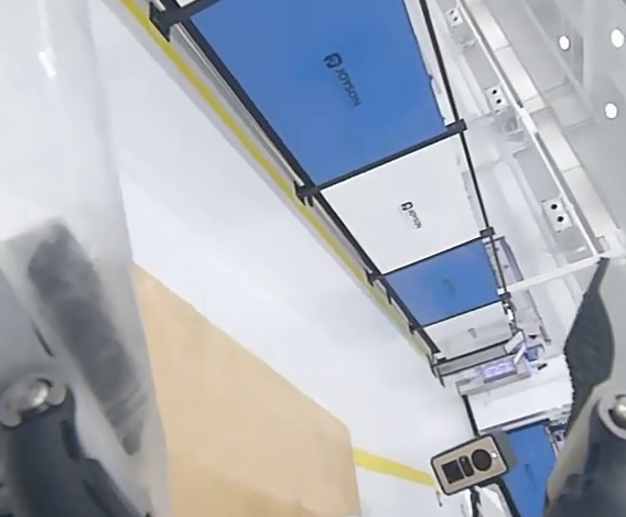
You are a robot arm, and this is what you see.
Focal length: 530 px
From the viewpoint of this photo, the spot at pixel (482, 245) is 450.6 centimetres away.
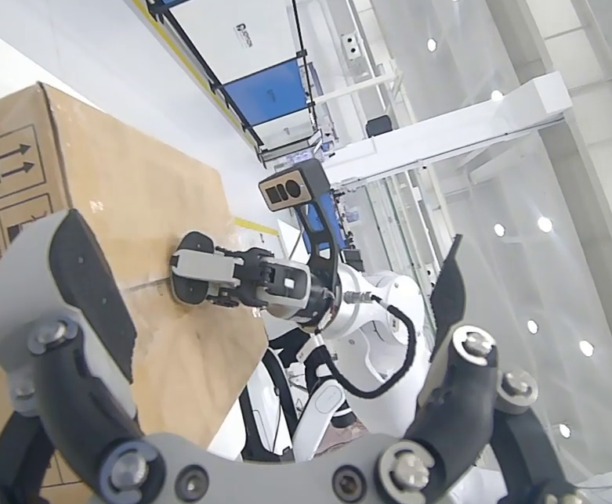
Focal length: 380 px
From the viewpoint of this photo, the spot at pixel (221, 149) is 386.1 centimetres away.
